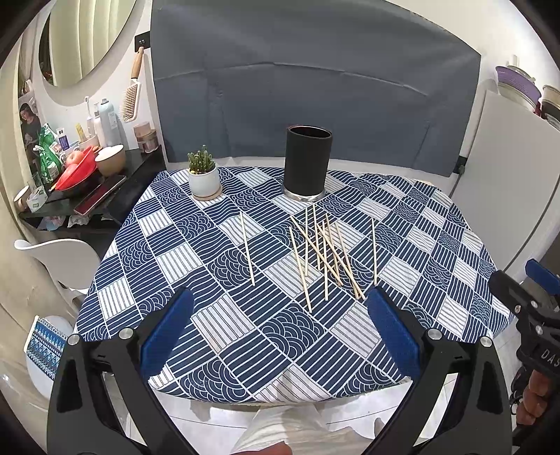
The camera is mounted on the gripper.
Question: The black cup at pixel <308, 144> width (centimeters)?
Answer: 10.0 centimeters.

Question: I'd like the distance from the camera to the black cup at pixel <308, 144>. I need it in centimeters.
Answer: 43.6 centimeters.

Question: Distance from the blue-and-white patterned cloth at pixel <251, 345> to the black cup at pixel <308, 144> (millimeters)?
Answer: 394 millimeters.

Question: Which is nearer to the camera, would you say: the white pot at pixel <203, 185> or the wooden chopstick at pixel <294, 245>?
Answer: The wooden chopstick.

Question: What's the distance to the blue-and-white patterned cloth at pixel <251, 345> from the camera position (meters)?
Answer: 0.269 meters.

